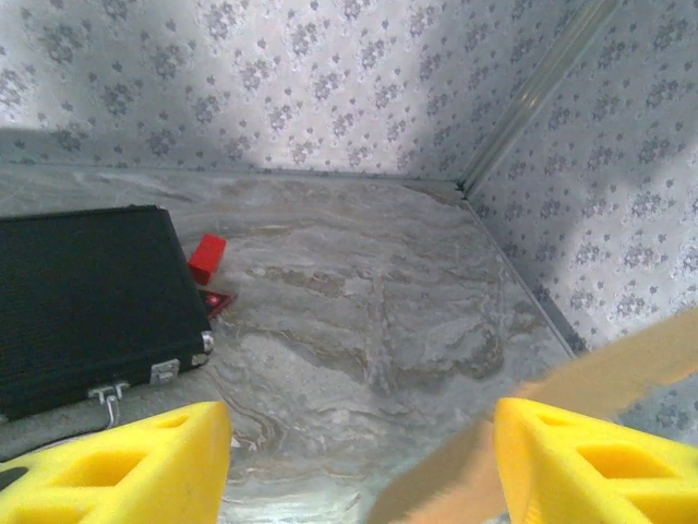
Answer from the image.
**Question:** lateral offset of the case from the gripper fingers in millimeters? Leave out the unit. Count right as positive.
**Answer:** -250

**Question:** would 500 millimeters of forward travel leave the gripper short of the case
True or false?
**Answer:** False

